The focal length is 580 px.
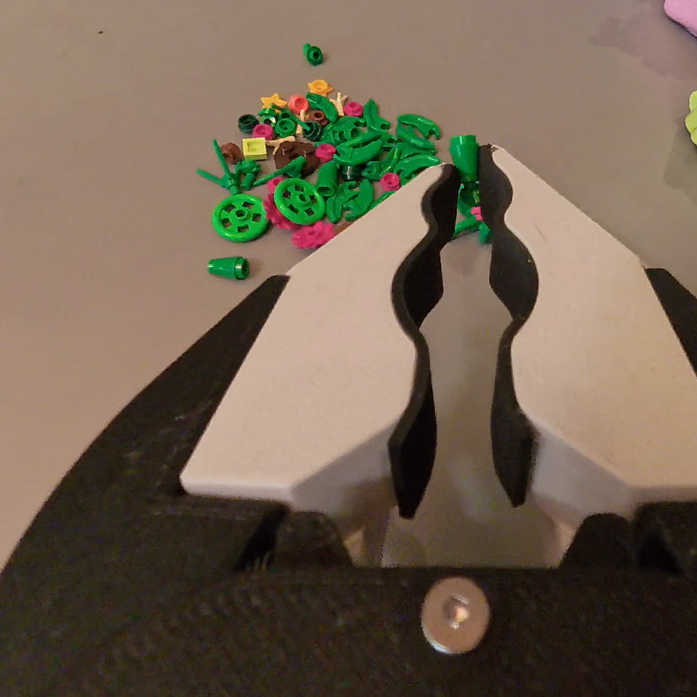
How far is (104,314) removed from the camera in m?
0.197

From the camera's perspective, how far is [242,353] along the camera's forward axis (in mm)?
87

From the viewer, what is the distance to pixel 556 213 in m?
0.101

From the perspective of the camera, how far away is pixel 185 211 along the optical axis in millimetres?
210

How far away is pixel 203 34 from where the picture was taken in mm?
241

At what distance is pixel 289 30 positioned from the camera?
0.244m

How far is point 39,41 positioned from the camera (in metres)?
0.237

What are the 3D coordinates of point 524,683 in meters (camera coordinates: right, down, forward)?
(0.015, 0.026, 0.051)

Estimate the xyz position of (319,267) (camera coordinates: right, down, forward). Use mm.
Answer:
(-4, -15, 99)

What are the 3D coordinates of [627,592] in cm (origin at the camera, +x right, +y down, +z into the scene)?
(2.6, 2.1, 5.4)

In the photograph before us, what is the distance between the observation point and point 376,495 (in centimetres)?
7.7

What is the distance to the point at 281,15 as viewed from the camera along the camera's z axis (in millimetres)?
247
